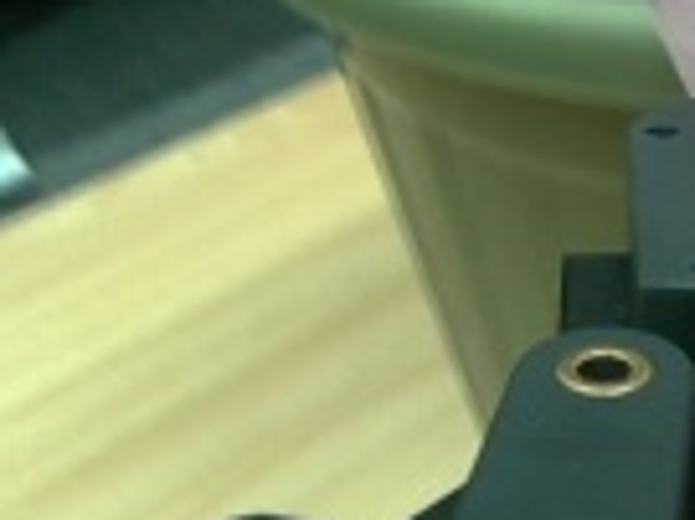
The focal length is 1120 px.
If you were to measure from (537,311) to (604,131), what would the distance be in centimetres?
4.9

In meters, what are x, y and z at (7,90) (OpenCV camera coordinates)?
(-0.523, -0.277, 1.960)

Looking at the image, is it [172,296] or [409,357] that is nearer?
[409,357]

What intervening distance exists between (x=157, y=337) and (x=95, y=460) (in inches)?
2.07

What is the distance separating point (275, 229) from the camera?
1.441 feet

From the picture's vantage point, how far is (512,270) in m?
0.177

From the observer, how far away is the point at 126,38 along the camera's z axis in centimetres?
202.3

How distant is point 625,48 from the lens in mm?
115

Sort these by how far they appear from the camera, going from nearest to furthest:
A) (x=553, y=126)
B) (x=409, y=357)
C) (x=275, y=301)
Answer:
1. (x=553, y=126)
2. (x=409, y=357)
3. (x=275, y=301)

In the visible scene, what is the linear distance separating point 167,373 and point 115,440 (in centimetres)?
2.8

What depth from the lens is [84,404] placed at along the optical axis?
0.389m

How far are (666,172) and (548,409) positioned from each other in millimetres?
33

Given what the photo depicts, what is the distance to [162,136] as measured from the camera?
1756mm

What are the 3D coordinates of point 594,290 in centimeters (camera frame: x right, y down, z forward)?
(2.1, 0.3, 9.6)

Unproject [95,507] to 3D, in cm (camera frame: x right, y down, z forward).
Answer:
(-6.9, 7.0, 35.5)

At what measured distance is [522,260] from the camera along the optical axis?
17.2 centimetres

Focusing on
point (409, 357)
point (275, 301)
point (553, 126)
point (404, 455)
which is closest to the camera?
point (553, 126)

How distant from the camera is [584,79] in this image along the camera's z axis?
0.124m

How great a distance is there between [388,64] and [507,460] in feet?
0.342

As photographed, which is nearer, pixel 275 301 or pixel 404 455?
pixel 404 455

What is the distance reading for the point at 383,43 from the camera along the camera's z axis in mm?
141
